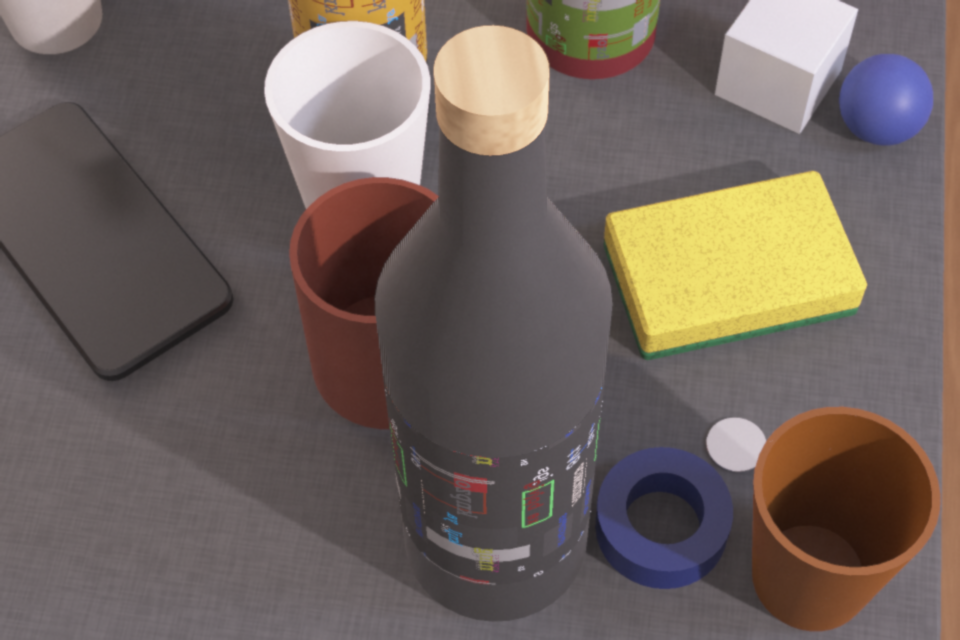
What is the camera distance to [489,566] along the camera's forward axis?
2.034ft

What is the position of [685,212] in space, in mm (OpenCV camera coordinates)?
(92, -48, 742)

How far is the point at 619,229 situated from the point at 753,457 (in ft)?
0.39

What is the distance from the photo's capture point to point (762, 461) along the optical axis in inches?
24.08

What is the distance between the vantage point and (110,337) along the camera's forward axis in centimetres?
73.1

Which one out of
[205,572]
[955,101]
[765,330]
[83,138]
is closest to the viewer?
[205,572]

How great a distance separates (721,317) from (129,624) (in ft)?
0.92

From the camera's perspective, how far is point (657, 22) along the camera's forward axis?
32.73 inches

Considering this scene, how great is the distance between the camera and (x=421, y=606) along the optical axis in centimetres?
67.3

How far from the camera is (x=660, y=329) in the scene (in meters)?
0.71

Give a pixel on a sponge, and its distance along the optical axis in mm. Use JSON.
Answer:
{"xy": [732, 265], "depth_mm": 727}

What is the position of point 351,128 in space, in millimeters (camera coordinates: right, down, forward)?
(-58, -87, 753)

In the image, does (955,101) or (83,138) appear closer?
(83,138)

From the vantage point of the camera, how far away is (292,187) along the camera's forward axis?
30.78 inches

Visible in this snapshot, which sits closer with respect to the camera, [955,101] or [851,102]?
[851,102]

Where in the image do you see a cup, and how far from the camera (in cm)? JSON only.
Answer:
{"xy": [349, 106], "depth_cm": 74.2}

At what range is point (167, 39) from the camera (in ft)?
2.72

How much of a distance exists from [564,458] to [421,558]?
0.369ft

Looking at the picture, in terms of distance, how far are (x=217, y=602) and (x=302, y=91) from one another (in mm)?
221
